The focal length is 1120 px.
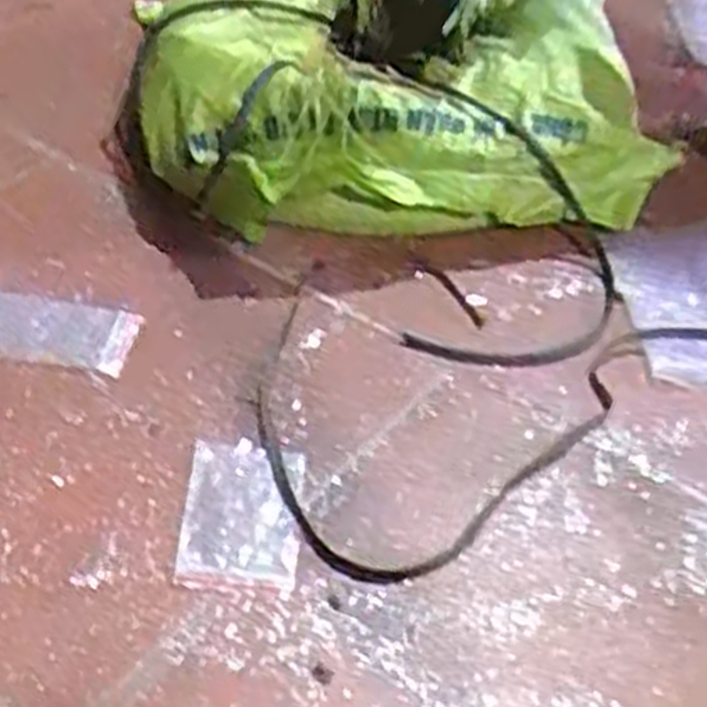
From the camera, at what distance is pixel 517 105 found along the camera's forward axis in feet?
2.920

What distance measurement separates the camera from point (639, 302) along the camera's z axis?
0.911 meters

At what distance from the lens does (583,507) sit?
0.726m

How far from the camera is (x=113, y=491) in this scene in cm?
68.2

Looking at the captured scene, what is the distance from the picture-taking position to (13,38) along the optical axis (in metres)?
1.159

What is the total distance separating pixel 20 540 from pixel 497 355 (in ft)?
1.219

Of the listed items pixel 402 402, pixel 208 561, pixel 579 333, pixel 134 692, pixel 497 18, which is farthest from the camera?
pixel 497 18

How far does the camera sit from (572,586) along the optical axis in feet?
2.221

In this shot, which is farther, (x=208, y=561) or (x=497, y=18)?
(x=497, y=18)

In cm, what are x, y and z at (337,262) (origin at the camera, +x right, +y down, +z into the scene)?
(-1.3, -6.9, 86.9)

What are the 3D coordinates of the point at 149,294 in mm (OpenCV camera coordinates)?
(-151, -44, 824)

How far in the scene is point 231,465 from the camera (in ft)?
2.308

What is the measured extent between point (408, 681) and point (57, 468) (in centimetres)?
25.3

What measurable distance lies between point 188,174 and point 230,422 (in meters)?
0.255

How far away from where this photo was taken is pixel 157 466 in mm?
701

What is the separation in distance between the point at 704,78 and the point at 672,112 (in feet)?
0.244

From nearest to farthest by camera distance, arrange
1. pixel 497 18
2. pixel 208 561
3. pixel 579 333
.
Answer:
pixel 208 561
pixel 579 333
pixel 497 18

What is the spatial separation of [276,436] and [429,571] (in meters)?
0.138

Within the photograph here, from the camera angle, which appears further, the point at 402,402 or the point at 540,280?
the point at 540,280

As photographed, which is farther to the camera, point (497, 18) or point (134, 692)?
point (497, 18)

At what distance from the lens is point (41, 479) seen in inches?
26.56

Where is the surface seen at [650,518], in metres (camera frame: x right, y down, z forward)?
(0.189, 0.106, 0.726)

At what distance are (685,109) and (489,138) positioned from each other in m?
0.386
